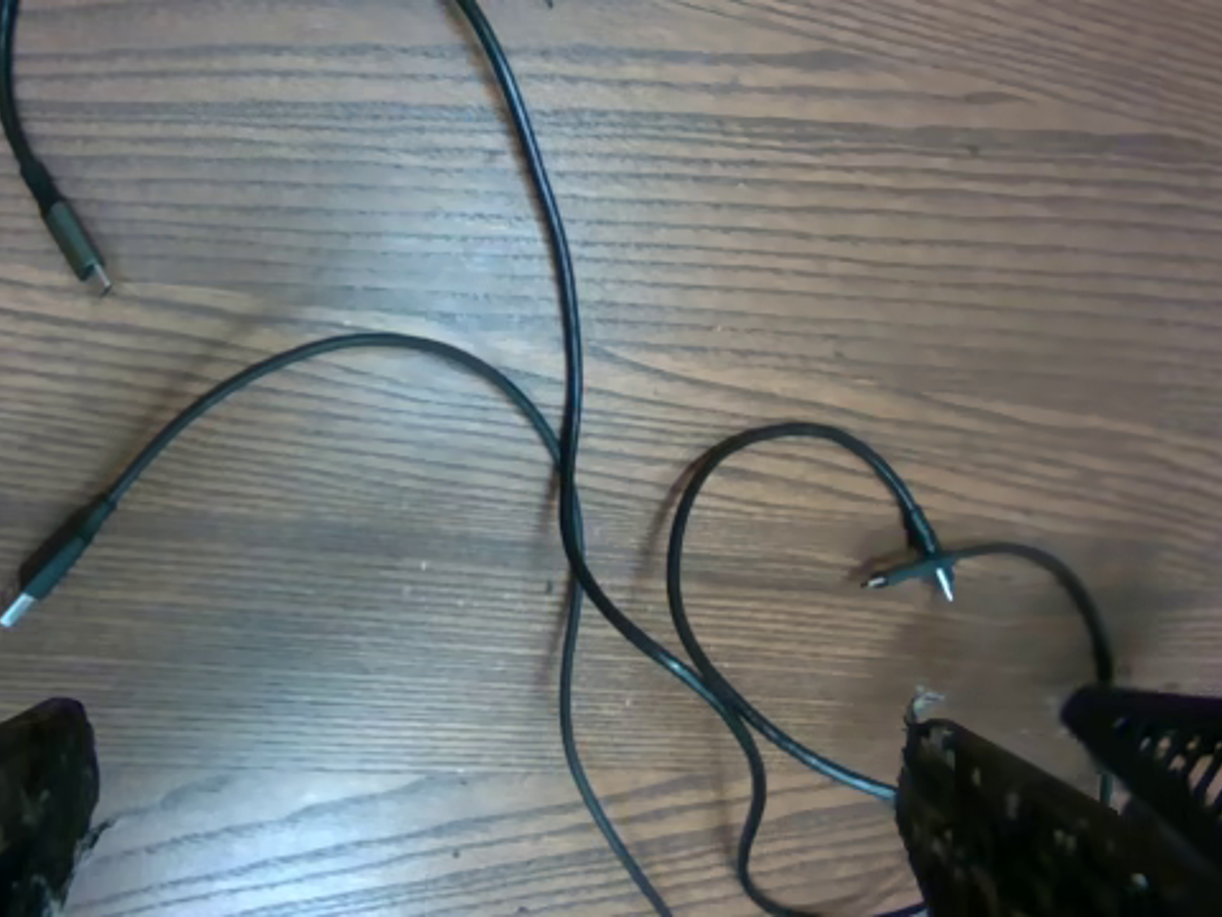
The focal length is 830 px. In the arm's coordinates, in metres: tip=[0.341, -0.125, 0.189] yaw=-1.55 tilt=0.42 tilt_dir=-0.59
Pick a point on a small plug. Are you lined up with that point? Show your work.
Small plug: at (57, 556)
Where the gripper would land: (365, 494)
Error right in the picture: about -0.094 m
Error up in the picture: about -0.015 m
Picture right, in the arm's axes = (cos(yaw), sin(yaw)) = (cos(-1.55), sin(-1.55)) = (0.021, -1.000)
Picture up, in the arm's axes = (-sin(yaw), cos(yaw)) = (1.000, 0.021)
Move = error right * picture right + error up * picture up = -0.094 * (0.021, -1.000) + (-0.015) * (1.000, 0.021) = (-0.017, 0.094) m
Target = tip + move = (0.341, -0.125) + (-0.017, 0.094) = (0.324, -0.031) m
Distance to move = sqrt((-0.017)^2 + 0.094^2) = 0.096 m
Lined up (within 0.02 m)? 0.096 >= 0.02, so no
